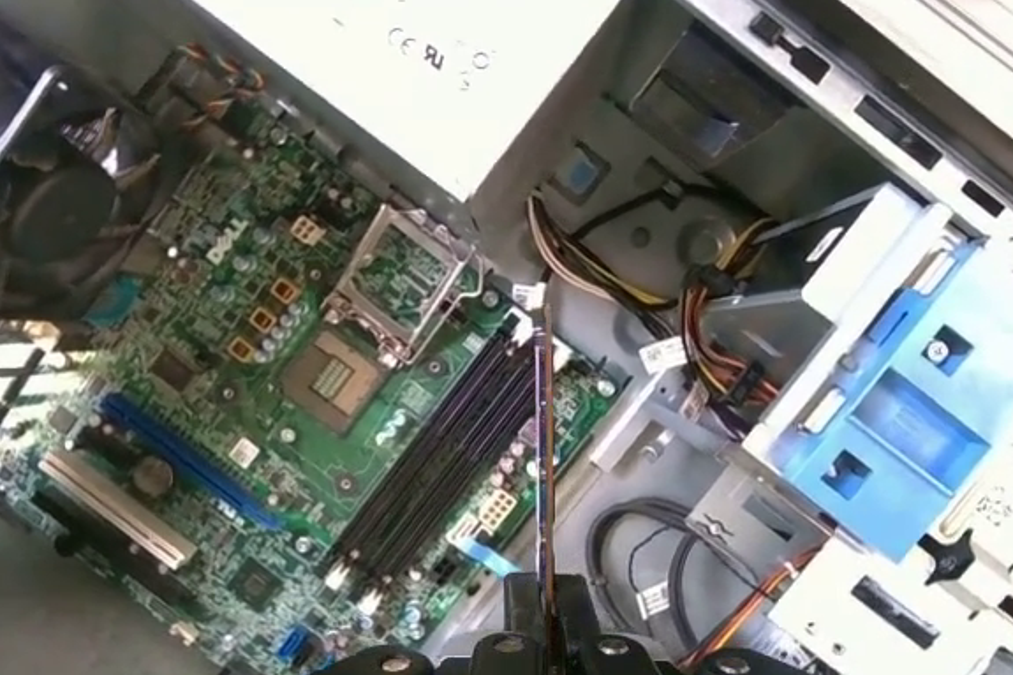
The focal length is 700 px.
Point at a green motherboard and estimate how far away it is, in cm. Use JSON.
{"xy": [236, 418], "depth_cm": 35.3}
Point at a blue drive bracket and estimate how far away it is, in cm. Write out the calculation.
Position in the image: (929, 392)
Edge pixels: (859, 343), (989, 450)
Apparent size = √((989 − 859)² + (450 − 343)²) = 168 px
True size ≈ 4.5 cm
Depth = focal length × true size ÷ apparent size = 700 × 4.5 ÷ 168 = 18.8 cm
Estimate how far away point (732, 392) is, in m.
0.317
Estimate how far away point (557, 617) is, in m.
0.142
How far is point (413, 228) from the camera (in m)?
0.318
